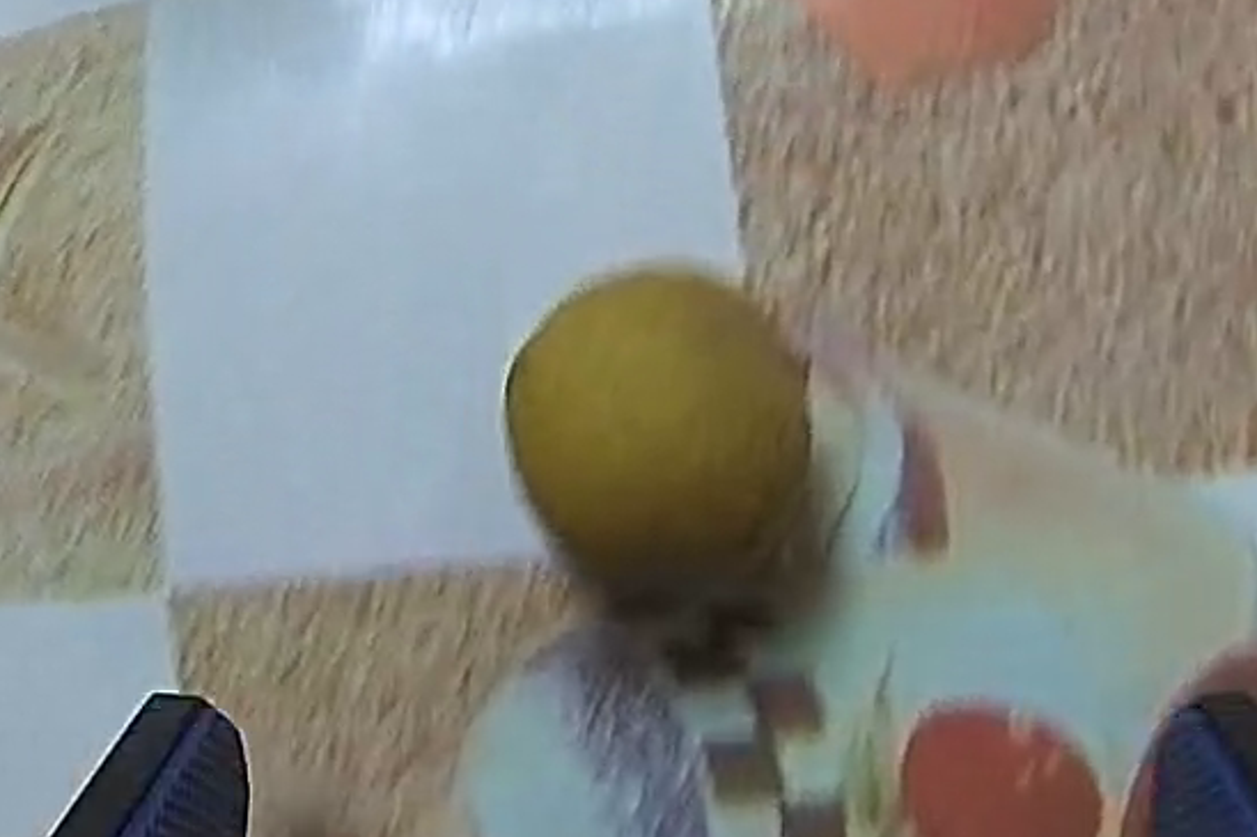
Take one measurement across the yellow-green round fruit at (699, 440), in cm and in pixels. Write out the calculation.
Real size ≈ 2.5 cm
Edge pixels: (508, 445), (813, 438)
Size in pixels = √((813 − 508)² + (445 − 438)²) = 305 px
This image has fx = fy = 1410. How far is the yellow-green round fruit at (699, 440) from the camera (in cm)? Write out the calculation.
Depth = focal length × real size ÷ size in pixels = 1410 × 2.5 ÷ 305 = 11.6 cm
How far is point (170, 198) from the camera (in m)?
0.145
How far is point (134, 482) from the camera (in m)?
0.140
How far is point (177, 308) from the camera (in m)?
0.143
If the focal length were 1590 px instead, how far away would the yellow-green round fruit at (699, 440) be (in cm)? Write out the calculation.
Depth = focal length × real size ÷ size in pixels = 1590 × 2.5 ÷ 305 = 13.0 cm
